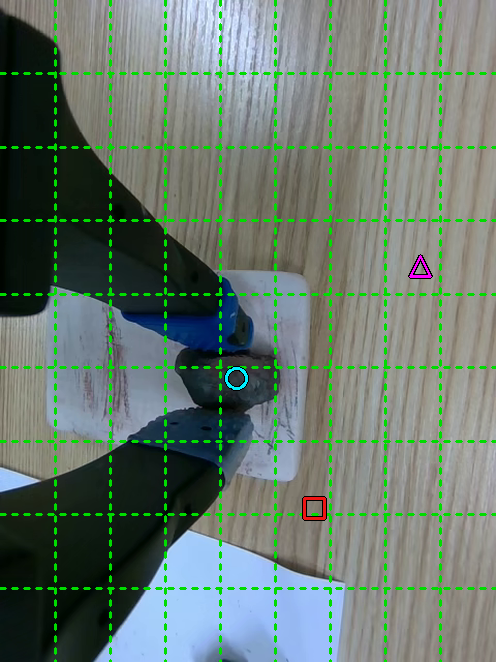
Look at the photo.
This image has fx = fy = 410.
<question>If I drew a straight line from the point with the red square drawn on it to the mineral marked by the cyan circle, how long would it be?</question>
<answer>I'd say 4.6 cm.</answer>
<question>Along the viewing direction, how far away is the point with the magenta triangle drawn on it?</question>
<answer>About 10.8 cm from the camera.</answer>
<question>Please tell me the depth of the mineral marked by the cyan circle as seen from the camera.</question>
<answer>Depth: 13.1 cm.</answer>
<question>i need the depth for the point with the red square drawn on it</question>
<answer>Maybe 12.2 cm.</answer>
